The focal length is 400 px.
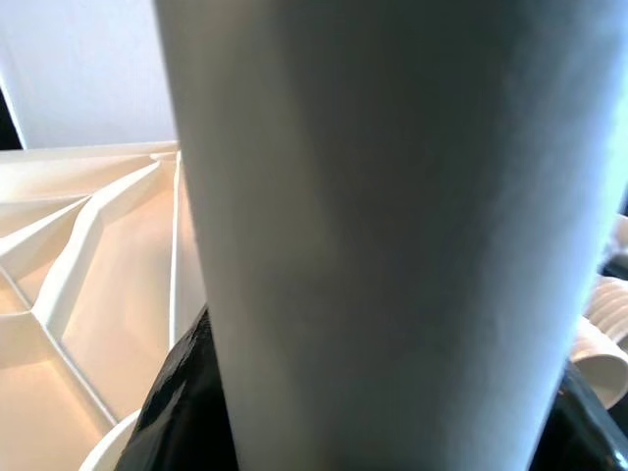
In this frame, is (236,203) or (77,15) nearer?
(236,203)

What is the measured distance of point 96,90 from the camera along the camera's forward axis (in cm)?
55.9

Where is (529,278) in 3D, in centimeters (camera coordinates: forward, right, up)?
(5.1, 2.7, -0.6)

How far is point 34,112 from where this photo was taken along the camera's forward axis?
1.819 feet

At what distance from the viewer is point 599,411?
0.06 m

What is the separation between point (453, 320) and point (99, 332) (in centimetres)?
23.5

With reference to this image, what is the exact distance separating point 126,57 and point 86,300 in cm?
42.4

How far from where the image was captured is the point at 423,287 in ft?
0.16

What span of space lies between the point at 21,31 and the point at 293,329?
65.6 cm

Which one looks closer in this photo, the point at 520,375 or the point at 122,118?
the point at 520,375

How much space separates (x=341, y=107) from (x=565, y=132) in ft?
0.08

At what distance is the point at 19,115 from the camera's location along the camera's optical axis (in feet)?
1.81

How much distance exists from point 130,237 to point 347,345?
1.108 ft

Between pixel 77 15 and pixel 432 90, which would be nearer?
pixel 432 90

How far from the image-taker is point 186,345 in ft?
0.22

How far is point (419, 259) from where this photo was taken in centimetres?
4.9

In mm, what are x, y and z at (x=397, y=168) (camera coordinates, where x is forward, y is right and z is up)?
(46, 9, 7)

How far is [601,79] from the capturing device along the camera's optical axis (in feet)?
0.14

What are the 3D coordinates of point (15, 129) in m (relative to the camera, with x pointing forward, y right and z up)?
(0.554, -0.417, 0.142)

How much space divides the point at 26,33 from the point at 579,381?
67.8 centimetres

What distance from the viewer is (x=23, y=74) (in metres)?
0.54
